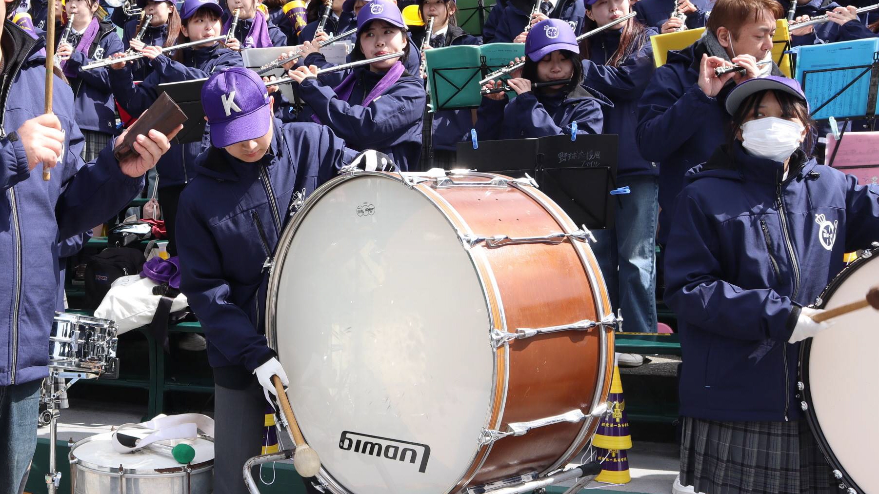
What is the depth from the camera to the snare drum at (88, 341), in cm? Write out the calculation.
Edges: (49, 343), (117, 343)
Physical span across the view ≈ 24.7 cm
Span in the image = 117 − 49 = 68 px
Focal length ≈ 980 px
Depth = focal length × physical span / span in the image = 980 × 24.7 / 68 = 356.0 cm
